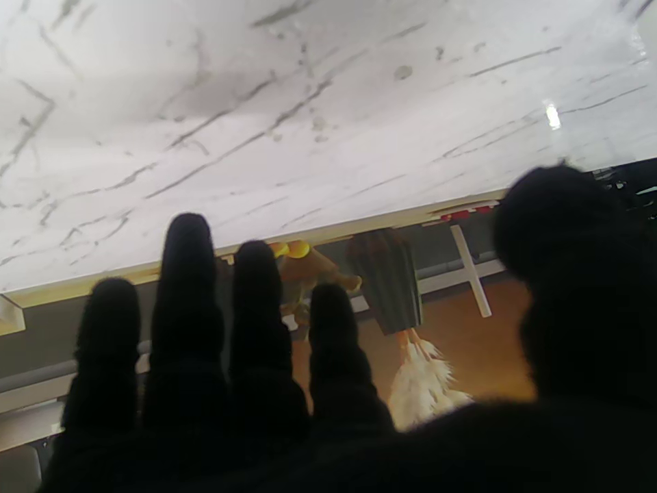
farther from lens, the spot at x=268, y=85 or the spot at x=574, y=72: The spot at x=574, y=72.
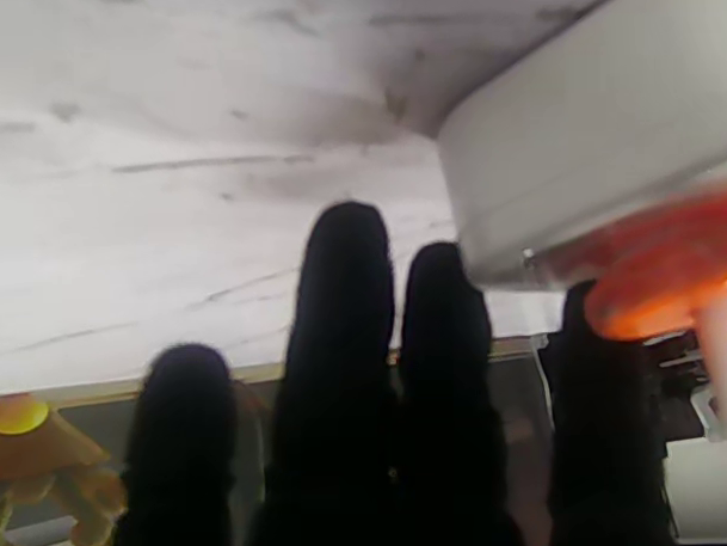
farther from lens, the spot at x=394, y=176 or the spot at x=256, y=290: The spot at x=256, y=290.
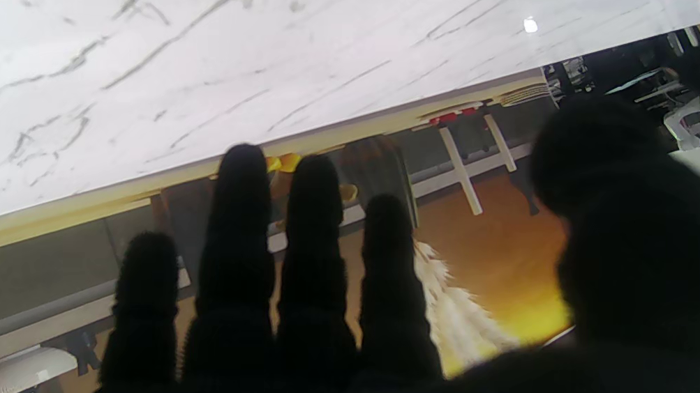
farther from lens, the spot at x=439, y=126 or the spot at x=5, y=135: The spot at x=439, y=126.
